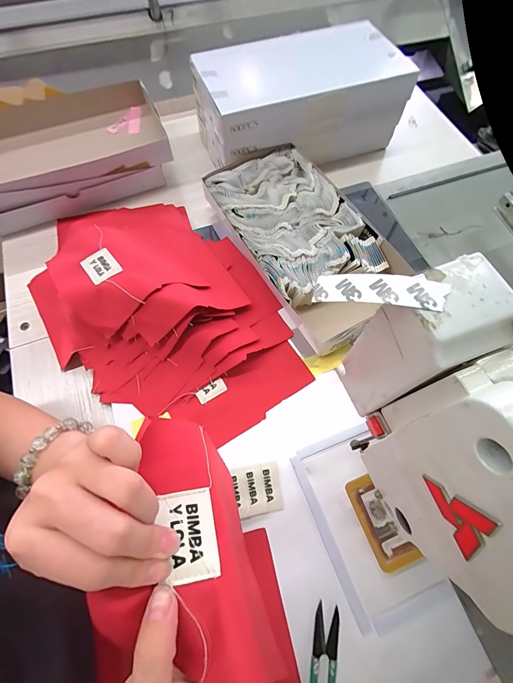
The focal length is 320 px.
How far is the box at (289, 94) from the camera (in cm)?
53.2
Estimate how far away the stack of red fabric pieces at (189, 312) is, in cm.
38.4
